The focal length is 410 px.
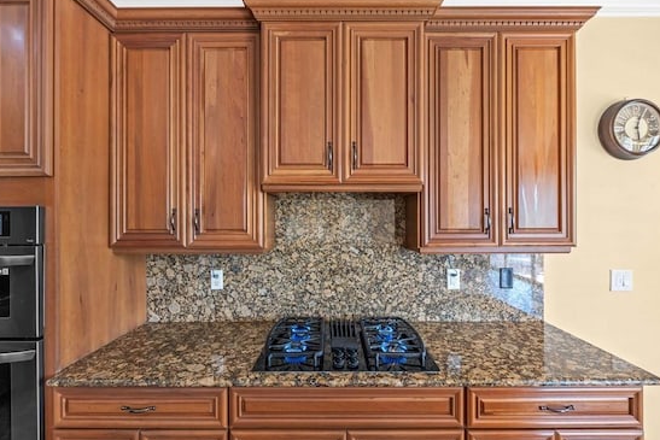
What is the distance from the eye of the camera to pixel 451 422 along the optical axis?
1543 mm

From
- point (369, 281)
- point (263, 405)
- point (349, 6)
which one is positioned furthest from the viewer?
point (369, 281)

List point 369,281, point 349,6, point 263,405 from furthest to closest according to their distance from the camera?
point 369,281 > point 349,6 > point 263,405

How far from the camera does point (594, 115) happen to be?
7.76 ft

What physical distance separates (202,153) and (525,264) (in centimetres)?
185

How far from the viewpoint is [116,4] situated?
7.70 feet

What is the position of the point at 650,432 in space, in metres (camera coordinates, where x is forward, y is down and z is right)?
(2.37, 1.22, 1.85)

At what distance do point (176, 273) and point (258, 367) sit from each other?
95cm

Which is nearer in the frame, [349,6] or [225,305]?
[349,6]

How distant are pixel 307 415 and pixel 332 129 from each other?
1225 mm

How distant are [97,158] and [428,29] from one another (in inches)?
65.5

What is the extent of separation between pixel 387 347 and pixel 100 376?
113 centimetres

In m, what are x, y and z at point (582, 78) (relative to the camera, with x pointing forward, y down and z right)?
(2.37, -0.81, 1.45)

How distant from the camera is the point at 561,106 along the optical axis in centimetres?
196

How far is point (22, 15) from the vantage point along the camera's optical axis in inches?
61.8

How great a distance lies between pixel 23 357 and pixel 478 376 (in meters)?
1.70

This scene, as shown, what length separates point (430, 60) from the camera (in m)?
1.98

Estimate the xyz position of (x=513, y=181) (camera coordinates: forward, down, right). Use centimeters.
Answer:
(197, -19, 88)

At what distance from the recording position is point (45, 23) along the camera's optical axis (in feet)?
5.14

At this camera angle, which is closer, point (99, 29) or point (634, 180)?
point (99, 29)

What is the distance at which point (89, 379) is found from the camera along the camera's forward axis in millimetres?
1540

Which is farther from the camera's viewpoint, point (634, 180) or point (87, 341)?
point (634, 180)

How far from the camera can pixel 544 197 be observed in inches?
77.6
